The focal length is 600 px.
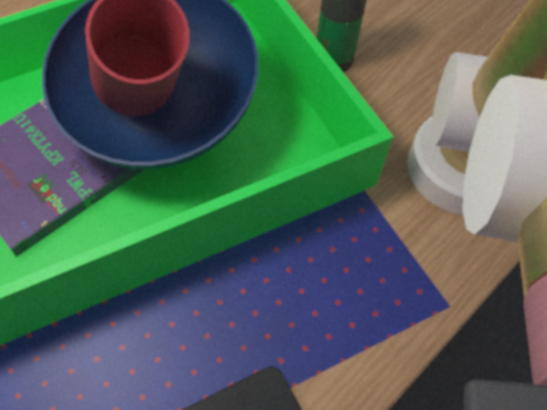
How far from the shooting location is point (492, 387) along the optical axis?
0.231m

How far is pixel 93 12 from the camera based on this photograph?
46.5 centimetres

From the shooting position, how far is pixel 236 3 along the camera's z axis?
704mm

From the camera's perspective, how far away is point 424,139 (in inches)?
22.42

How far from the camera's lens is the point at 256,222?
527mm

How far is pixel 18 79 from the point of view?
2.070ft

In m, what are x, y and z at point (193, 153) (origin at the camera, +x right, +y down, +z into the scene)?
(-0.069, -0.044, 0.505)

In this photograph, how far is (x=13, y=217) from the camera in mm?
523

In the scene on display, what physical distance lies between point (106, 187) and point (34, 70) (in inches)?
7.57

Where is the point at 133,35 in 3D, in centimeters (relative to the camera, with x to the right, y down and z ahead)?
(-13.9, -16.8, 57.7)

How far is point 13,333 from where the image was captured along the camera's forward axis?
0.478m

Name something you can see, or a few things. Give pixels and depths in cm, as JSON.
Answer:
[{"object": "bowl", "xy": [188, 107], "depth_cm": 58.4}, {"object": "bottle", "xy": [343, 12], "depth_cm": 58.3}]
